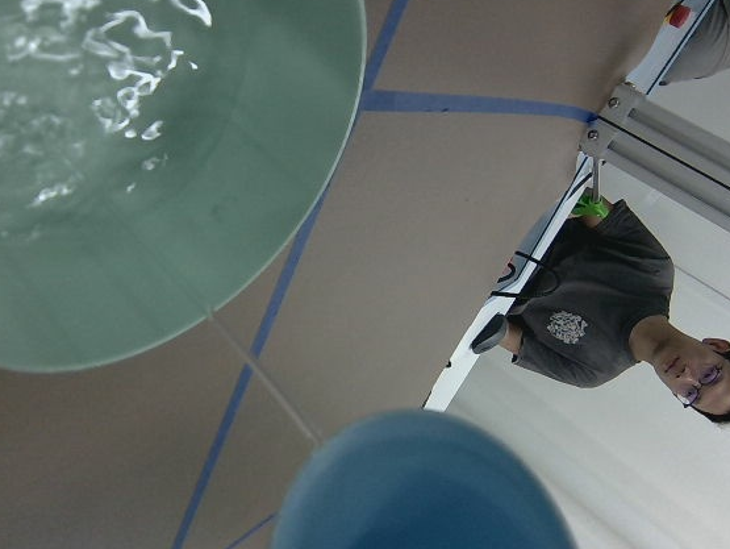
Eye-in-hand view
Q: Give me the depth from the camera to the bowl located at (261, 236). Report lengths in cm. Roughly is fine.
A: Roughly 19 cm.
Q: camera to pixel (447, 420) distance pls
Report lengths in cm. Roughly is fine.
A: Depth: 15 cm.
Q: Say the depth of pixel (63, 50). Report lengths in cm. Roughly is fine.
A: Somewhere near 14 cm.
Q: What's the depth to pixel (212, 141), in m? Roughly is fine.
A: Estimated at 0.19 m.
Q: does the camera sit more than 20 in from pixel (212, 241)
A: No
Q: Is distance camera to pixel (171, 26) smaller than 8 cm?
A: No
